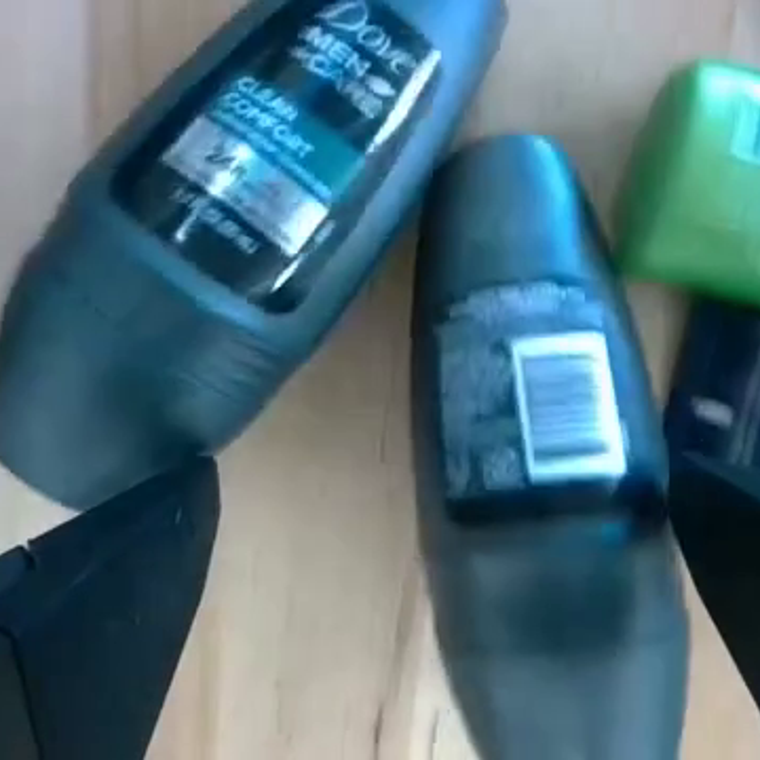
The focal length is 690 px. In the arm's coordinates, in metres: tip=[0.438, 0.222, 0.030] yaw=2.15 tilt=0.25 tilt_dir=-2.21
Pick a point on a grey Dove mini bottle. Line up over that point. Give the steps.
Grey Dove mini bottle: pixel (537, 402)
Spot straight below the gripper: (462, 493)
Offset right in the image: about 0.010 m
Offset up in the image: about 0.016 m
Image right, in the arm's axes = (cos(yaw), sin(yaw)) = (cos(2.15), sin(2.15)) = (-0.547, 0.837)
Image up, in the arm's axes = (-sin(yaw), cos(yaw)) = (-0.837, -0.547)
Move = offset right * image right + offset up * image up = 0.010 * (-0.547, 0.837) + 0.016 * (-0.837, -0.547) = (-0.019, 0.000) m
New position = tip + move = (0.438, 0.222) + (-0.019, 0.000) = (0.419, 0.222) m
Length of the move = sqrt((-0.019)^2 + 0.000^2) = 0.019 m
Lined up before the move (within 0.02 m)? 0.019 < 0.02, so yes
